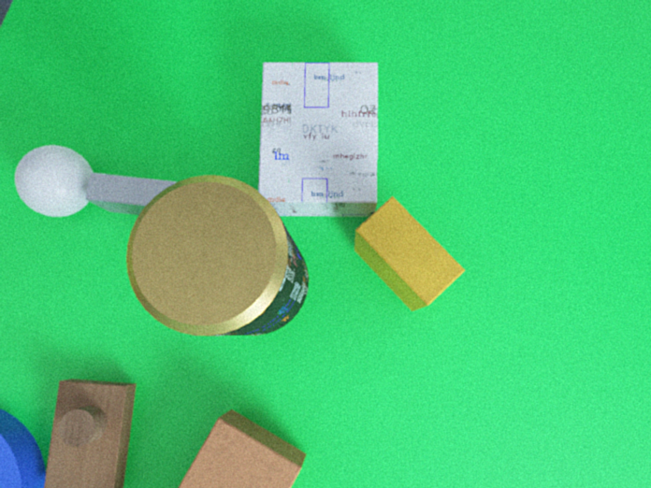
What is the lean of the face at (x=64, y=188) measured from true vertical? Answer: 42°.
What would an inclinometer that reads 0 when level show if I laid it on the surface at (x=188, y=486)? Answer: 0°.
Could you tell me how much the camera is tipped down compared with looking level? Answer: 80°.
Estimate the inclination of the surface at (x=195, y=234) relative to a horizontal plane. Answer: 0°.
